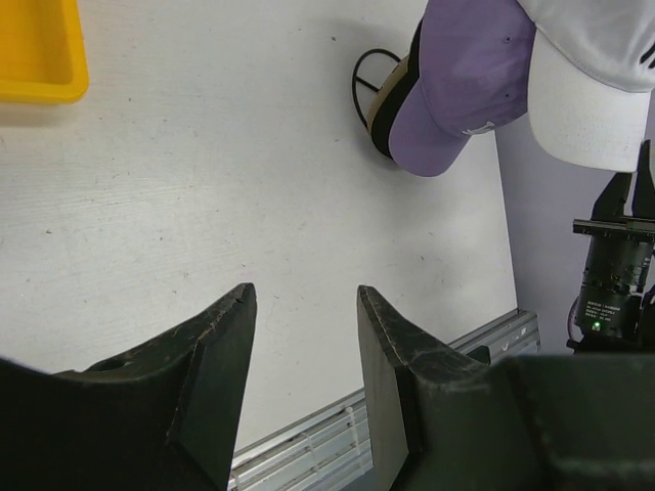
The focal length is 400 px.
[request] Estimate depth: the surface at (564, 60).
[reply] Approx. 37.0 centimeters.
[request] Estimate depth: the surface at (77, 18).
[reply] Approx. 31.2 centimeters.
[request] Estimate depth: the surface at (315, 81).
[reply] Approx. 52.6 centimeters.
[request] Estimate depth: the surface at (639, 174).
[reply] Approx. 40.2 centimeters.
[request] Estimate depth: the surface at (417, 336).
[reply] Approx. 9.5 centimeters.
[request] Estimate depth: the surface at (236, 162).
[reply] Approx. 45.5 centimeters.
